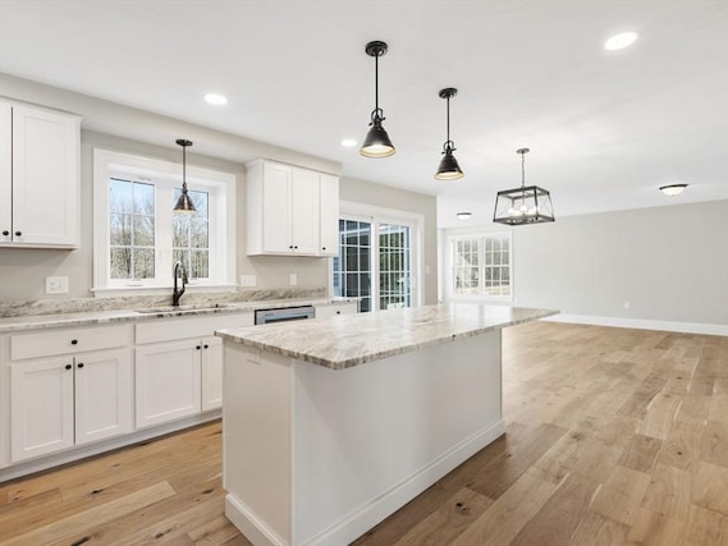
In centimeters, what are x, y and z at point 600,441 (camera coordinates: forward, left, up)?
(268, -165, -117)

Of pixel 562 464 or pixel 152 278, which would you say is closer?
pixel 562 464

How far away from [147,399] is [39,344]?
744mm

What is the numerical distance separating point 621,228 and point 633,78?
6.07 meters

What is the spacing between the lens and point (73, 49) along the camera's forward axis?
7.01 ft

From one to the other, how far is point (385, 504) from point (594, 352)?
4.78 meters

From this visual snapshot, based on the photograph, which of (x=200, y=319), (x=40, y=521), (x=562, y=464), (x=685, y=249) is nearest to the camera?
(x=40, y=521)

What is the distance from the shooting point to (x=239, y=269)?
377 centimetres

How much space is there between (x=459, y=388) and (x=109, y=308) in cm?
265

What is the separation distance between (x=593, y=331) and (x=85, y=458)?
758cm

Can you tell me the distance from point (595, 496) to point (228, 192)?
3.62m

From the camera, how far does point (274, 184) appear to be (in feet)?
12.2

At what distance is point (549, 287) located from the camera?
852 centimetres

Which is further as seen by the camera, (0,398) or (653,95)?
(653,95)

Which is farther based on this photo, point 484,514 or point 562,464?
point 562,464

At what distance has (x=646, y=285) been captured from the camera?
7.33 meters

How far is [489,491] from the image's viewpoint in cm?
208

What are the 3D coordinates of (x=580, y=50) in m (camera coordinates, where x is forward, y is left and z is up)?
(2.18, -1.22, 1.26)

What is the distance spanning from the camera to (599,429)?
9.49 ft

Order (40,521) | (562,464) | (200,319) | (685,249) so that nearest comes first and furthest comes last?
(40,521) < (562,464) < (200,319) < (685,249)

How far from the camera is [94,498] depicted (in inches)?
81.0

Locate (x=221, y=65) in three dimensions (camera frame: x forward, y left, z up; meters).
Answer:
(2.33, 0.86, 1.25)

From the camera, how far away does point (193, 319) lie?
290 cm
